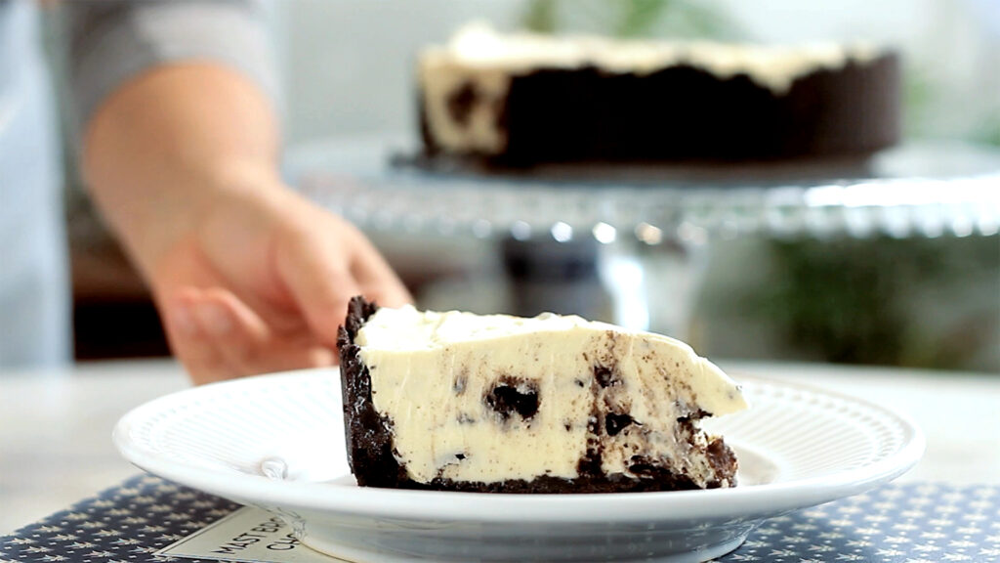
**Question:** If I'm looking through this camera, how far away is the slice of cheesecake? Report lengths in millimetres. A rough figure will do. Spell it out.
**Answer:** Four hundred fifty-four millimetres.

**Question:** What is the distance between the camera and the chocolate cookie crust at (x=682, y=116)? Report lengths in millimetres. A rough figure will do. Spell it out.
**Answer:** Eight hundred fifty-nine millimetres.

**Question:** For the point at (x=134, y=6) and the point at (x=260, y=258), which is farther from the camera?
**Answer:** The point at (x=134, y=6).

